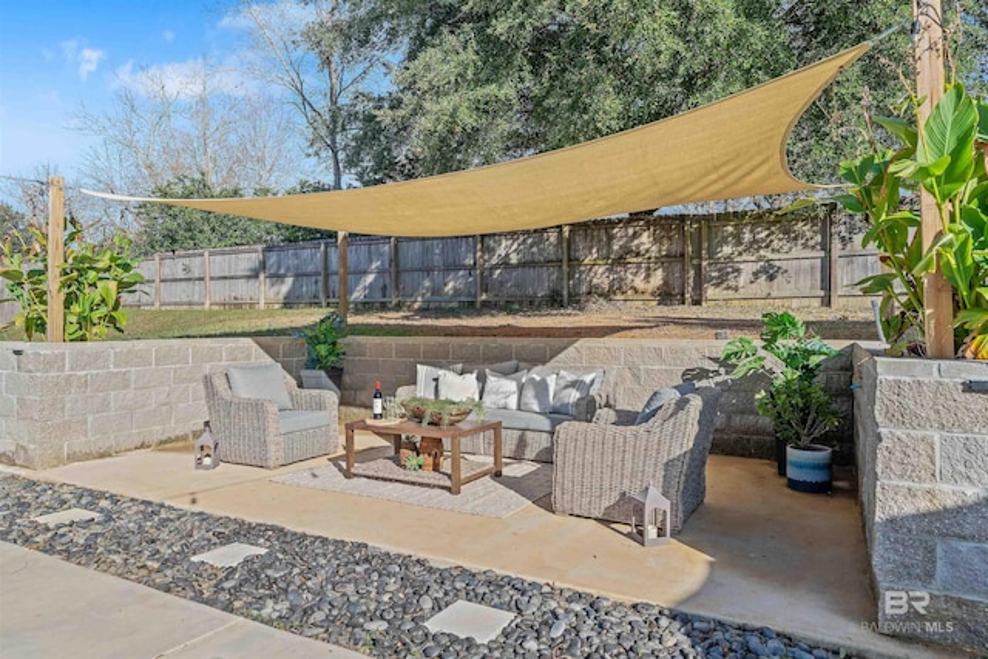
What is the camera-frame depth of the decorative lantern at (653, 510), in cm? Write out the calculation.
Edge pixels: (650, 483), (651, 545)
Actual size parallel to the image plane ≈ 31.1 cm
Size in the image = √((651 - 650)² + (545 - 483)²) = 62 px
Focal length ≈ 630 px
Depth = focal length · actual size / size in the image = 630 · 31.1 / 62 = 316.0 cm
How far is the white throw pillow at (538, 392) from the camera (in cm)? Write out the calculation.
Edge pixels: (537, 373), (537, 413)
Actual size parallel to the image plane ≈ 32.0 cm
Size in the image = 413 - 373 = 40 px
Depth = focal length · actual size / size in the image = 630 · 32.0 / 40 = 504.0 cm
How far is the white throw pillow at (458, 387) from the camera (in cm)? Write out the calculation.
Edge pixels: (436, 385), (479, 386)
Actual size parallel to the image plane ≈ 36.6 cm
Size in the image = √((479 - 436)² + (386 - 385)²) = 43 px
Depth = focal length · actual size / size in the image = 630 · 36.6 / 43 = 536.2 cm
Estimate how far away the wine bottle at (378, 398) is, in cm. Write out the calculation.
Edge pixels: (377, 381), (377, 419)
Actual size parallel to the image plane ≈ 27.5 cm
Size in the image = 419 - 381 = 38 px
Depth = focal length · actual size / size in the image = 630 · 27.5 / 38 = 455.9 cm
